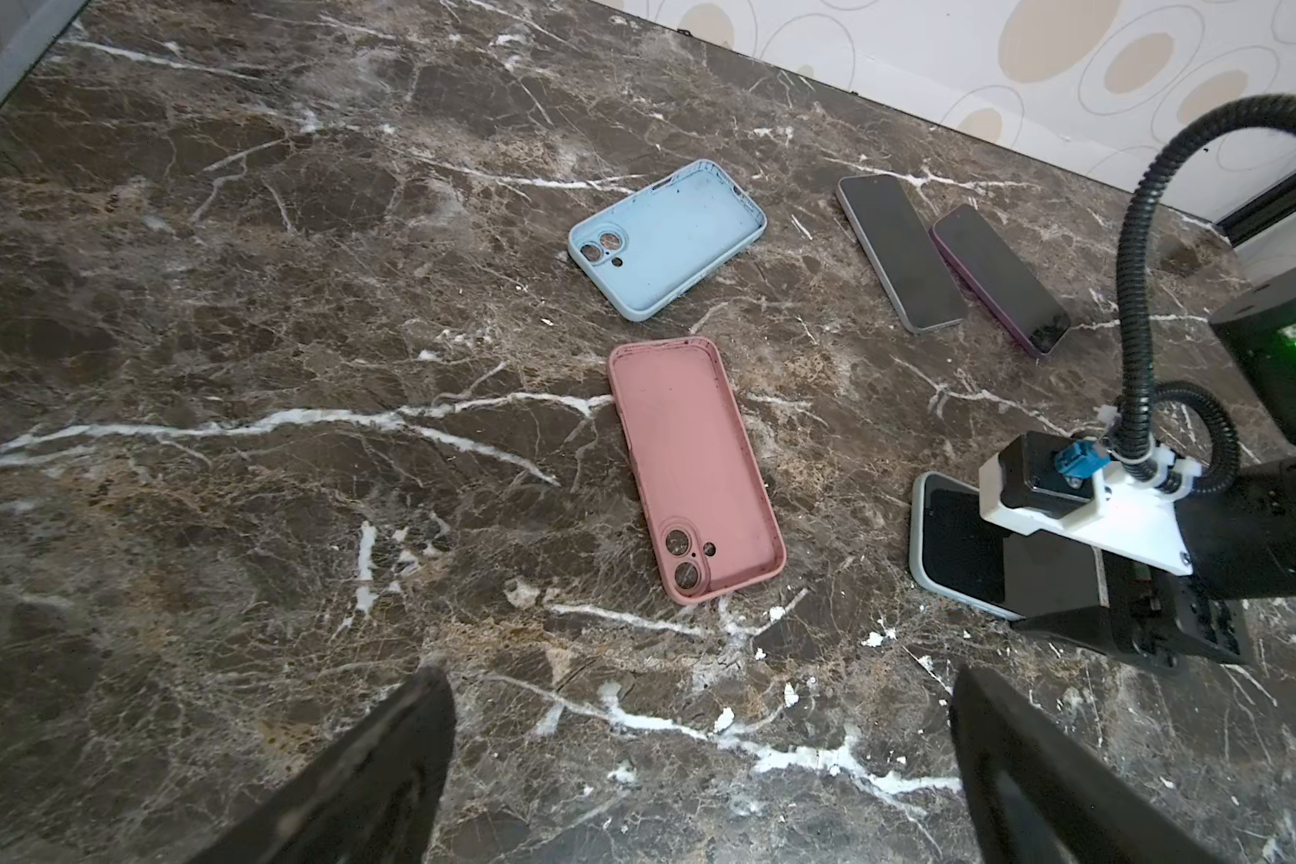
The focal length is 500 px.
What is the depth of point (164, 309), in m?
0.253
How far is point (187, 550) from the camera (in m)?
0.219
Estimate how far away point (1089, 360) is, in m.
0.465
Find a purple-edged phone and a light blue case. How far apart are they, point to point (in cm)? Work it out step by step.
Purple-edged phone: pixel (972, 245), depth ≈ 46.5 cm
Light blue case: pixel (687, 220), depth ≈ 37.6 cm
Offset in the image plane ≈ 26.0 cm
Depth offset = 46.5 - 37.6 = 8.9 cm
Straight-line distance = √(offset in the image plane² + depth offset²) = √(26.0² + 8.9²) = 27.5 cm
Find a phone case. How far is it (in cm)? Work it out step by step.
Pixel: (712, 525)
Edge pixels: (656, 341), (731, 590)
Span in pixels = √((731 - 656)² + (590 - 341)²) = 260 px
Actual span ≈ 15.1 cm
Depth = focal length × actual span / span in pixels = 500 × 15.1 / 260 = 29.0 cm
